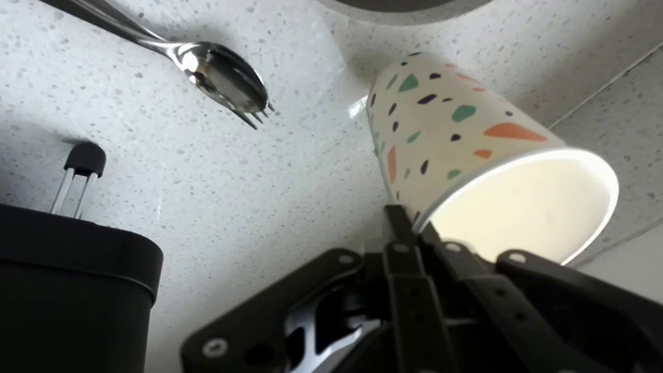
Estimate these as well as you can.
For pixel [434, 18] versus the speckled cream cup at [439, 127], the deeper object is pixel [434, 18].
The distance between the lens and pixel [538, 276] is 111 millimeters.
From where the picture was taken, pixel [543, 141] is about 137 millimeters away.
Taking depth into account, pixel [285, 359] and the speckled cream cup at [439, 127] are 110 millimeters apart.
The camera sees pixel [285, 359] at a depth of 87 millimeters.
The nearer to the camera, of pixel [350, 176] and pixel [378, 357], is pixel [378, 357].
